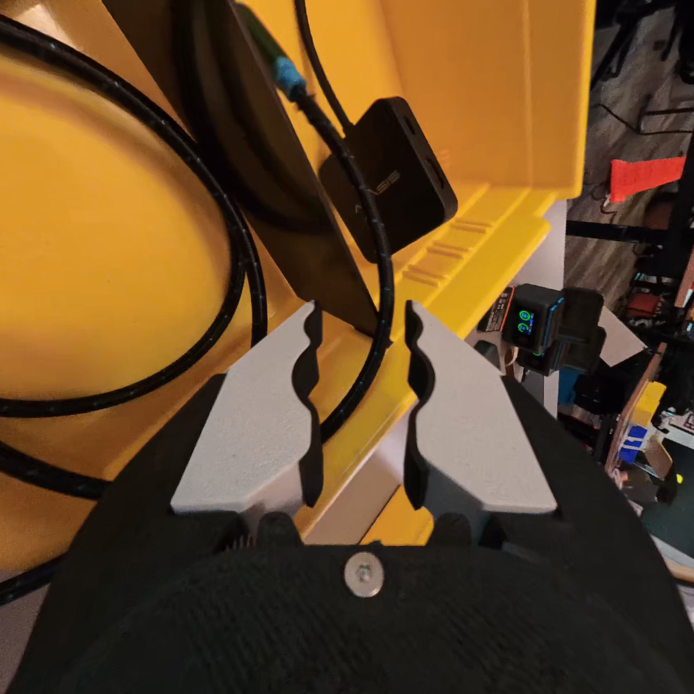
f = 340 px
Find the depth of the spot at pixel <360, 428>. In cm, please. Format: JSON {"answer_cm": 14.4}
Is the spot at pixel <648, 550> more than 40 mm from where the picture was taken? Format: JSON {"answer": true}
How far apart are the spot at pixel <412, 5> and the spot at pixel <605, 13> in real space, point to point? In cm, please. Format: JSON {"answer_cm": 186.2}
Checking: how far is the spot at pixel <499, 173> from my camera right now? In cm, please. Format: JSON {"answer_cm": 20.3}
